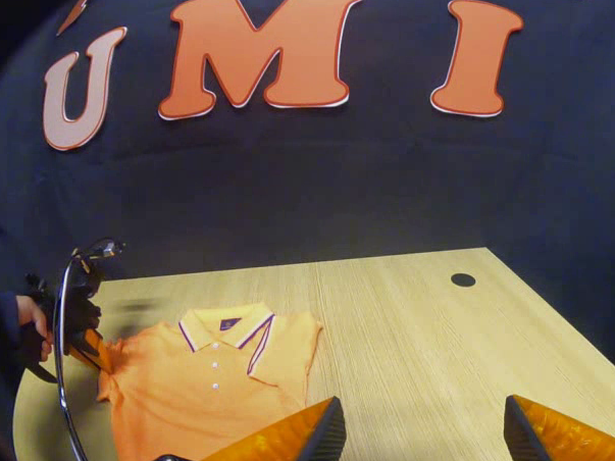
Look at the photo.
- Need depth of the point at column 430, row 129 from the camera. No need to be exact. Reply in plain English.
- The depth is 56 centimetres.
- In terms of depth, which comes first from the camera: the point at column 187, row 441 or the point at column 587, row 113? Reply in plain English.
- It looks like the point at column 187, row 441 is nearer.
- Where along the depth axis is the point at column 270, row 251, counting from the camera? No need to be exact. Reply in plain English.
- That's 71 centimetres.
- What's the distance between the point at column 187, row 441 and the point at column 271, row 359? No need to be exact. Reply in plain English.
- approx 19 centimetres
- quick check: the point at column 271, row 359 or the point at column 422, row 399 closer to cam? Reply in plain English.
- Pretty sure it's the point at column 422, row 399.
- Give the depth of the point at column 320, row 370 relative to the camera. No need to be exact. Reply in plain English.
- About 42 centimetres.
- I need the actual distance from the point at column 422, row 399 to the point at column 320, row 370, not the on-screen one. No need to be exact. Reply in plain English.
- 15 centimetres
